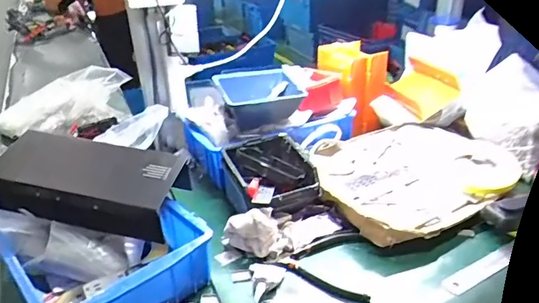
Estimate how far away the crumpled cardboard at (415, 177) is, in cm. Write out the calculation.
Endpoints: (325, 198), (517, 159)
Physical span ≈ 32.1 cm
Span in pixels = sqrt((517 - 325)^2 + (198 - 159)^2) = 196 px
Focal length ≈ 440 px
Depth = focal length * physical span / span in pixels = 440 * 32.1 / 196 = 72.1 cm
